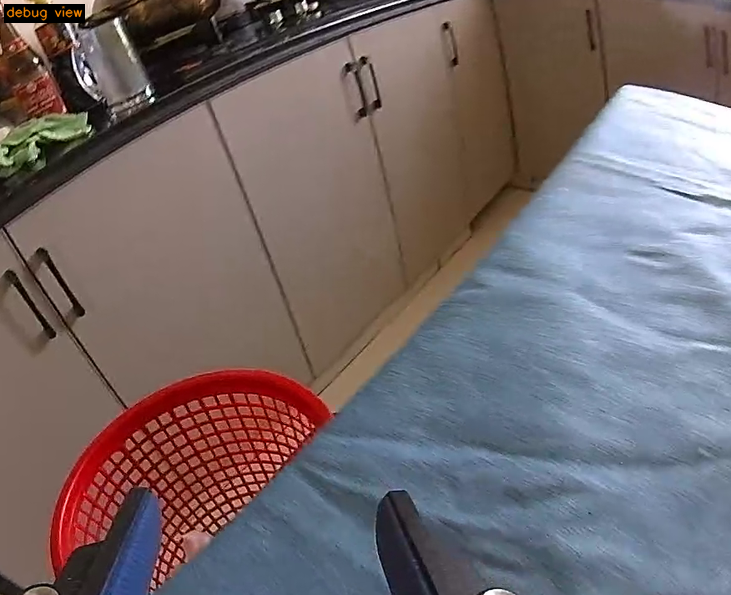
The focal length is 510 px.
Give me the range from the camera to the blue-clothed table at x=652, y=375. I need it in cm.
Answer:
21.2 cm
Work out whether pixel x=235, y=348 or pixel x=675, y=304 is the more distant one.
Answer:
Pixel x=235, y=348
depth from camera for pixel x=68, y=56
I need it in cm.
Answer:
73.3 cm
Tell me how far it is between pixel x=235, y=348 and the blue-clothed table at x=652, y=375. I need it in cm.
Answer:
86.0 cm
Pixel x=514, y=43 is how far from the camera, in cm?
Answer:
148.8 cm
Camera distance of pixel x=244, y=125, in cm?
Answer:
86.0 cm
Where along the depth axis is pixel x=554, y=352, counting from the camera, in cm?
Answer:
23.4 cm
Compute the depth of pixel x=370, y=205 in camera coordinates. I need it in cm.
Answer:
119.5 cm
